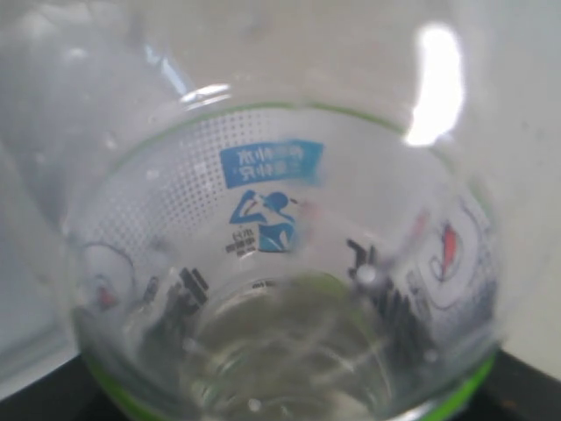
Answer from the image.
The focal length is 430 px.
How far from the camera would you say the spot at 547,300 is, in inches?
9.7 inches.
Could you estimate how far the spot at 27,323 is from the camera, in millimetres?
207 millimetres.
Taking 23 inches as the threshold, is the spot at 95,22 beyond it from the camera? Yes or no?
No.
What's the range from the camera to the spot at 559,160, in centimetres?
31.7 centimetres.
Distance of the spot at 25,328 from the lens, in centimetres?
20.6 centimetres.
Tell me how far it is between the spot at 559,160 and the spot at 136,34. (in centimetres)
31.4 centimetres.
